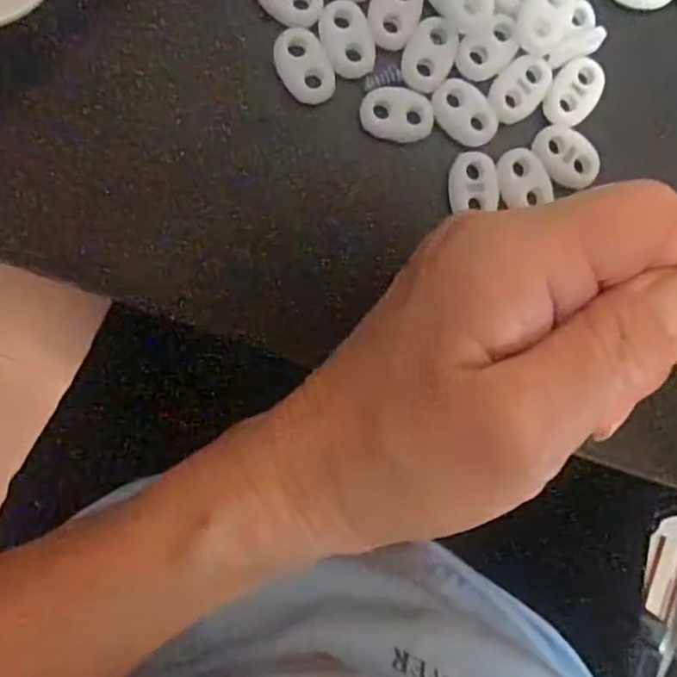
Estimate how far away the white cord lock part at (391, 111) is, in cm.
21.2
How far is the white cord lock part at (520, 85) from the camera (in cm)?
21.3
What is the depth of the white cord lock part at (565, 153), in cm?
21.6
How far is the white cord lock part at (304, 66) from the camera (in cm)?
20.5
